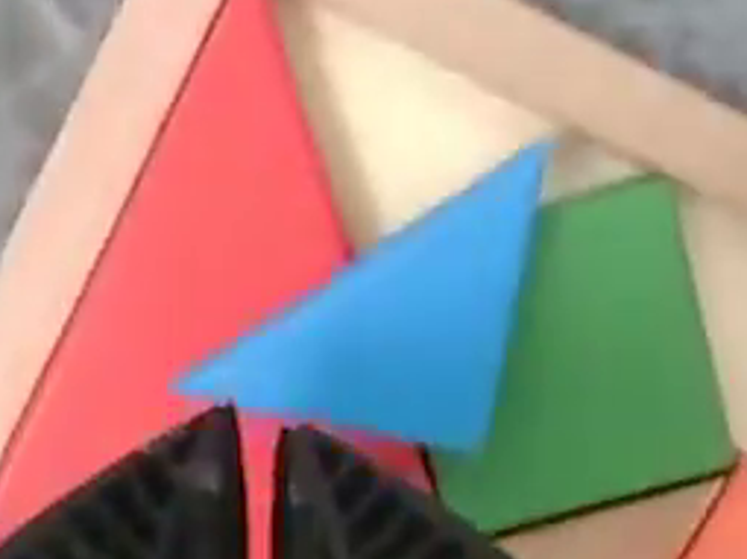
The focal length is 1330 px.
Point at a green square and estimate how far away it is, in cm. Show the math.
Pixel: (607, 411)
Edge pixels: (534, 238), (594, 504)
Size in pixels = sqrt((594 - 534)^2 + (504 - 238)^2) = 273 px
Real size: about 3.3 cm
Depth = focal length * real size / size in pixels = 1330 * 3.3 / 273 = 16.1 cm
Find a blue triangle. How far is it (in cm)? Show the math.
Pixel: (394, 352)
Edge pixels: (358, 260), (482, 441)
Size in pixels = sqrt((482 - 358)^2 + (441 - 260)^2) = 219 px
Real size: about 2.5 cm
Depth = focal length * real size / size in pixels = 1330 * 2.5 / 219 = 15.2 cm
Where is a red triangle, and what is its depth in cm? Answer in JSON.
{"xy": [229, 229], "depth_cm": 15.2}
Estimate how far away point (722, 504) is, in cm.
16.2
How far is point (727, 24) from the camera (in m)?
0.163
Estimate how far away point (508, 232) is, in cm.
15.2
